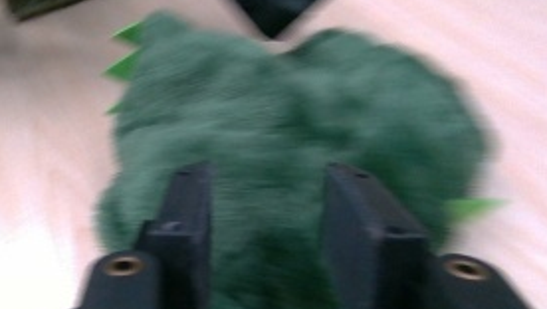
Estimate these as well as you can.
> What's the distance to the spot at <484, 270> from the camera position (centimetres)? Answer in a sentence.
The camera is separated from the spot at <484, 270> by 7.2 cm.
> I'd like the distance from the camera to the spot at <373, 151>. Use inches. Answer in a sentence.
Along the camera's viewing axis, the spot at <373, 151> is 6.9 in out.
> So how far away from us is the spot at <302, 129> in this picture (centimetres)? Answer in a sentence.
The z-distance from the camera to the spot at <302, 129> is 17.4 cm.
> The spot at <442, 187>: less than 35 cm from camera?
Yep
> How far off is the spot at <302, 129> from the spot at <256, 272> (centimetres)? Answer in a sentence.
A string stretched from the spot at <256, 272> to the spot at <302, 129> would measure 6.2 cm.
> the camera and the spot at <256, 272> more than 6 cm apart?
Yep
